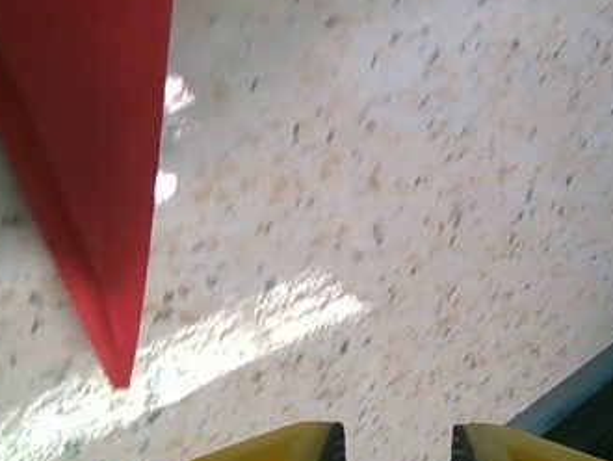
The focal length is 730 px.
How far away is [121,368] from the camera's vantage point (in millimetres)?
132

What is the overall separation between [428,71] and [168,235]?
0.200 ft

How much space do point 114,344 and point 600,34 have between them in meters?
0.137

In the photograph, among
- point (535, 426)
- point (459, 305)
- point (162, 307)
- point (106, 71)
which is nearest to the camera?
point (106, 71)

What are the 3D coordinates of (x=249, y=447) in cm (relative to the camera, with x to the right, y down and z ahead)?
(-0.6, 2.4, 8.3)

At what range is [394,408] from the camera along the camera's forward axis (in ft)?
0.656

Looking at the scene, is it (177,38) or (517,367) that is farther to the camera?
(517,367)

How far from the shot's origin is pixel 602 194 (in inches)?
8.57

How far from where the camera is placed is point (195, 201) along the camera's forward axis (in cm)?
12.6

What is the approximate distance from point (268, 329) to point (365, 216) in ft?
0.102

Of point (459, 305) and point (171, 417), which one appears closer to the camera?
point (171, 417)

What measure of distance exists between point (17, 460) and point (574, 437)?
0.755ft

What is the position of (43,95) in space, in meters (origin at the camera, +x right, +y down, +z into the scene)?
(-0.035, -0.018, 0.100)

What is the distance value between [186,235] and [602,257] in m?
0.166

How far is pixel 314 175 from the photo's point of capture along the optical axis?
0.139 m

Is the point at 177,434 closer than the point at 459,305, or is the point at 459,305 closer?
the point at 177,434

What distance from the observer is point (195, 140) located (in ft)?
0.393

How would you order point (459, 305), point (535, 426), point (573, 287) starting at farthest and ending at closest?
point (535, 426), point (573, 287), point (459, 305)

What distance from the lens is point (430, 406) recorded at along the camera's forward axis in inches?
8.33

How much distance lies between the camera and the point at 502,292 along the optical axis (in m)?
0.207

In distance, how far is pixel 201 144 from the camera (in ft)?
0.397

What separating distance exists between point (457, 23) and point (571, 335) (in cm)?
15.1

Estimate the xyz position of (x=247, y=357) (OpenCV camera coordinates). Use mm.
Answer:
(-12, 26, 153)
